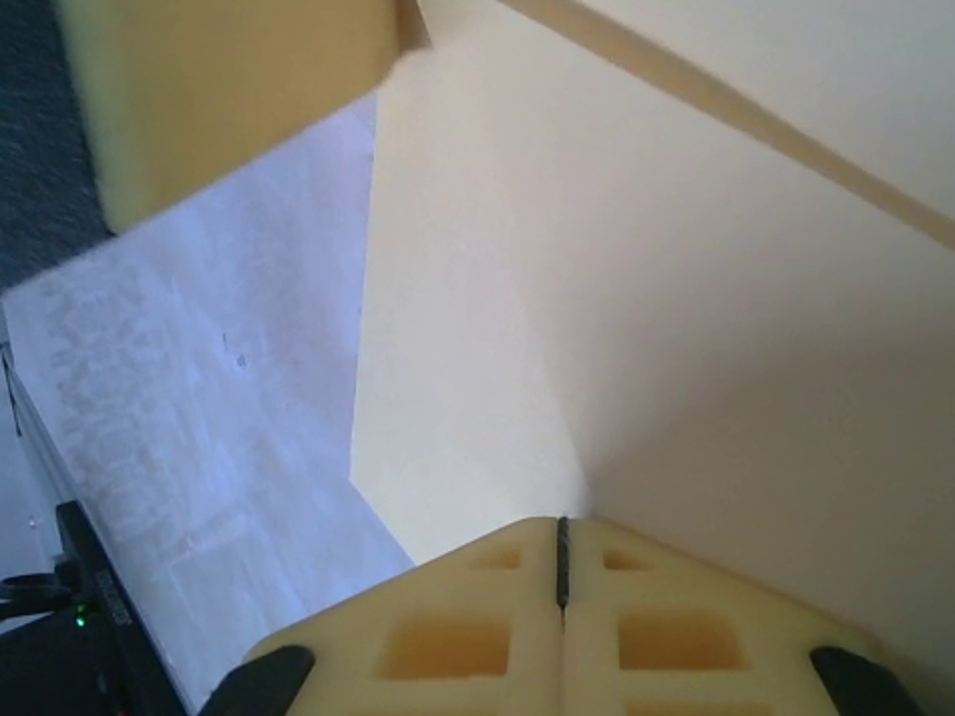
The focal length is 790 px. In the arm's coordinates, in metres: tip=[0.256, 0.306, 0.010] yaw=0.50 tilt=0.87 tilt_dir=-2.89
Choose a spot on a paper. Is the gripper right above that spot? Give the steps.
Paper: at (825, 73)
Spot straight below the gripper: (587, 550)
Error right in the image ≈ 0.027 m
Error up in the image ≈ 0.056 m
Image right, in the arm's axes = (cos(yaw), sin(yaw)) = (cos(0.50), sin(0.50)) = (0.878, 0.479)
Image up, in the arm's axes = (-sin(yaw), cos(yaw)) = (-0.479, 0.878)
Move = error right * image right + error up * image up = 0.027 * (0.878, 0.479) + 0.056 * (-0.479, 0.878) = (-0.003, 0.062) m
Target = tip + move = (0.256, 0.306) + (-0.003, 0.062) = (0.253, 0.368) m
Length of the move = sqrt((-0.003)^2 + 0.062^2) = 0.062 m
Lined up (within 0.02 m)? 0.062 >= 0.02, so no
